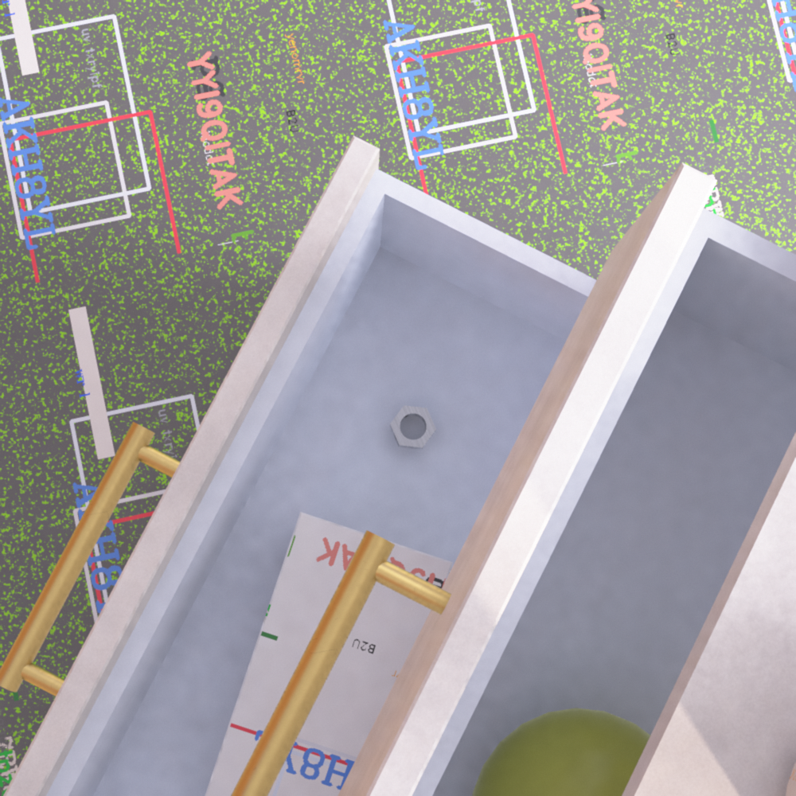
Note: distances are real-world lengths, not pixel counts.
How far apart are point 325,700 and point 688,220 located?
28.9 centimetres

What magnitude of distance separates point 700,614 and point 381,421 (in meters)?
0.210

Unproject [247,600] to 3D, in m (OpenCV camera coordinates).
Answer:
(-0.072, 0.097, 0.721)

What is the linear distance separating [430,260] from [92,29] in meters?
0.328

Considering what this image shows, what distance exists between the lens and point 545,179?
0.920 meters

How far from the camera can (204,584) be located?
2.366 feet

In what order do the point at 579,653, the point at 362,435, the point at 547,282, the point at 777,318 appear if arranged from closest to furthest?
1. the point at 777,318
2. the point at 579,653
3. the point at 547,282
4. the point at 362,435

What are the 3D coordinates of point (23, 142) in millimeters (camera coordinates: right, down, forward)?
(-226, -154, 913)

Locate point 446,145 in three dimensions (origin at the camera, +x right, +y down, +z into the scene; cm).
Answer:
(3.0, -15.4, 92.1)

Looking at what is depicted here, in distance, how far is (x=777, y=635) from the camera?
0.433 meters

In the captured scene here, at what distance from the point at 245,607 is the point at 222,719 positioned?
54mm

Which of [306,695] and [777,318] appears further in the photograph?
[777,318]

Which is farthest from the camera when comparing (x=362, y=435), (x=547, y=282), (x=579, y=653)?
(x=362, y=435)

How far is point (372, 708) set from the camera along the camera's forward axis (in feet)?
2.134

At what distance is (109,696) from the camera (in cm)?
61.2

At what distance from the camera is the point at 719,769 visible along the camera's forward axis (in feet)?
1.405

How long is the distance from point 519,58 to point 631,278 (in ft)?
1.634

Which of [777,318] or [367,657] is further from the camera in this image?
[367,657]

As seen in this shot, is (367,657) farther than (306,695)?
Yes

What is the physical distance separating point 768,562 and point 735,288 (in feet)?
0.410

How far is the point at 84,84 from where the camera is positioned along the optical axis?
3.012 ft

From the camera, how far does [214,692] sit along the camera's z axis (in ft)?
2.347

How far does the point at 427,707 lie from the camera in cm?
44.4
